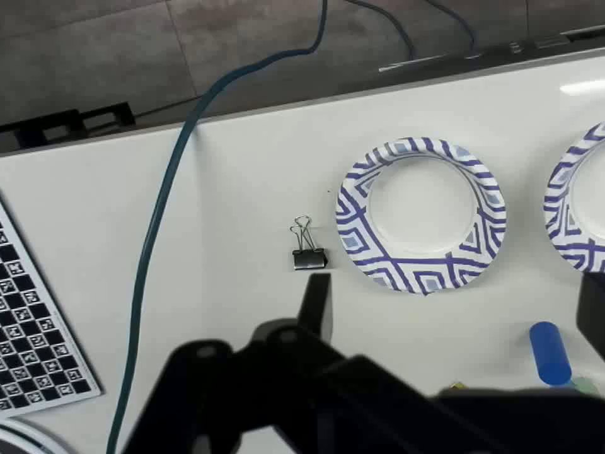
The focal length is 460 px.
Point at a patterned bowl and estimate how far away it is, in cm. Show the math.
Pixel: (411, 270)
Edge pixels: (338, 231), (503, 199)
Size in pixels = √((503 - 338)² + (231 - 199)²) = 168 px
Actual size ≈ 15.0 cm
Distance = focal length · actual size / size in pixels = 460 · 15.0 / 168 = 41.1 cm
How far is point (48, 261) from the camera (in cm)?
54.7
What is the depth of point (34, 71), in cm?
133.2
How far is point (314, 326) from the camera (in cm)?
12.5
